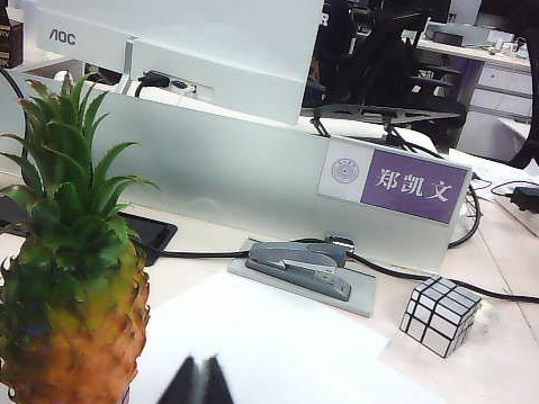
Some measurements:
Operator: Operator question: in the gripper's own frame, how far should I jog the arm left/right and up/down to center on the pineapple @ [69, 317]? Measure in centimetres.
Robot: Move 10.1 centimetres left and 15.6 centimetres down.
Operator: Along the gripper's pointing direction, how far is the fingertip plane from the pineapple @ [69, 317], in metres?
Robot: About 0.149 metres along the axis.
